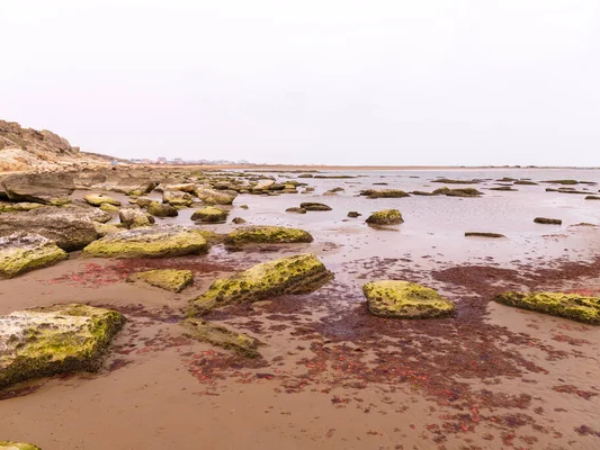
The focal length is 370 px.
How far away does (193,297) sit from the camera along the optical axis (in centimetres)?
849

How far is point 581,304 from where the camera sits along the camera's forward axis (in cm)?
761

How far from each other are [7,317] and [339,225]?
15490 millimetres

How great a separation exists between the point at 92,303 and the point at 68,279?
6.32 ft

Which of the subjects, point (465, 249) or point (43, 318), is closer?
point (43, 318)

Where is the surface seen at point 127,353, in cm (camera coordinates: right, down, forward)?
(-273, 205, 598)

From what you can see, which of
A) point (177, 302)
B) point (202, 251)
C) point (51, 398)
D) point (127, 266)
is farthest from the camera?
point (202, 251)

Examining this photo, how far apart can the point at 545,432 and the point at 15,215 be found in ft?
49.8

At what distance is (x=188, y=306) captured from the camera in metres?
7.83

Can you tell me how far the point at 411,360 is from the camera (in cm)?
591

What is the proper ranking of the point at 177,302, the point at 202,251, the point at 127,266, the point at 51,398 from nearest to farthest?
1. the point at 51,398
2. the point at 177,302
3. the point at 127,266
4. the point at 202,251

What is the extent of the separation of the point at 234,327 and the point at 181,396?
7.21 feet

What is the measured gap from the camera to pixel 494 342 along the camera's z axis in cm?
655

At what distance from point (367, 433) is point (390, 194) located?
35.6 meters

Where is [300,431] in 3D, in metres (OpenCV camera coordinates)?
(0.00, 2.35, 4.26)

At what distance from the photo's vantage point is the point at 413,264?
39.2ft

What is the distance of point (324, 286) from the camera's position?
9.65 m

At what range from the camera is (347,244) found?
1480cm

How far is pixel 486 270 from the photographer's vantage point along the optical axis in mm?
11204

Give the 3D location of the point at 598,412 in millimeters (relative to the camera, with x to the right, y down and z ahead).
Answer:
(3738, 2349, 4643)

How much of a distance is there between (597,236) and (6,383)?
69.0 ft

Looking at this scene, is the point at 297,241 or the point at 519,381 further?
the point at 297,241

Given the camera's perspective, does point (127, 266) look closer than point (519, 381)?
No
